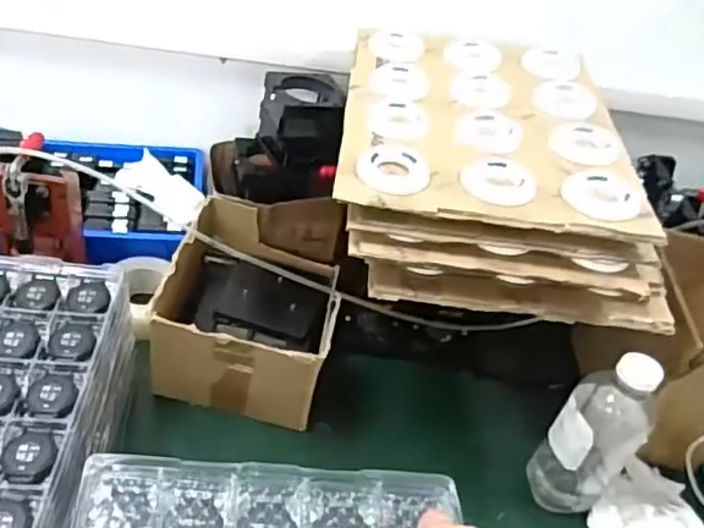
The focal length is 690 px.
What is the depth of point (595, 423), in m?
0.74
